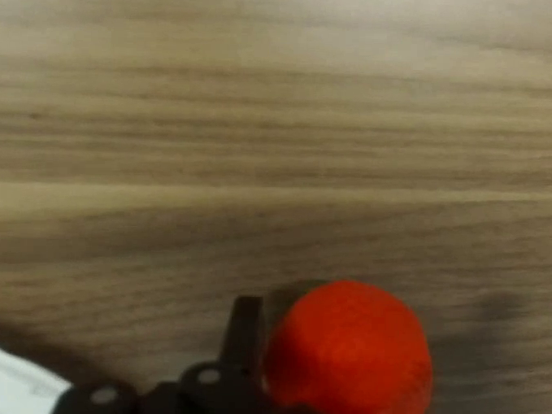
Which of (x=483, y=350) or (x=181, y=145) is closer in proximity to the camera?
(x=181, y=145)

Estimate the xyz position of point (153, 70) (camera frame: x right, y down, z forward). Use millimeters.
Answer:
(-32, -36, 160)

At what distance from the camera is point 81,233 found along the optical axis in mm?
167

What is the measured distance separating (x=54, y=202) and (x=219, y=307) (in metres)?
0.054

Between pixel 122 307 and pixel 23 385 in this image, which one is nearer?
pixel 23 385

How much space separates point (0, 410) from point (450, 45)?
0.153 m

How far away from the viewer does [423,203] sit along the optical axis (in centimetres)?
17.5

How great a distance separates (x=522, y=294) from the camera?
0.184 meters

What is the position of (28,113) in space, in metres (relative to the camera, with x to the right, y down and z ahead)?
(-0.064, -0.024, 0.160)

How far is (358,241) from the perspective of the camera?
17.5 cm

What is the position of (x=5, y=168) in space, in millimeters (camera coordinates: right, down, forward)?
(-71, -10, 162)

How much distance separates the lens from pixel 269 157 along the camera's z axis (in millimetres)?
168

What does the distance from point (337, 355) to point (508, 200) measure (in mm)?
77

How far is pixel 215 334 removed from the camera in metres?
0.176

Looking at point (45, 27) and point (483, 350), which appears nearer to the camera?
point (45, 27)

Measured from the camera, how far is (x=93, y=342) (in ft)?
0.569

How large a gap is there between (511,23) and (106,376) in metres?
0.154

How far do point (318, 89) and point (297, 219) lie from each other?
0.037 meters

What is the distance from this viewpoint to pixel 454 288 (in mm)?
181

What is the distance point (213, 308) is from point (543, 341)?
0.107 metres

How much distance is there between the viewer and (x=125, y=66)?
0.159 metres
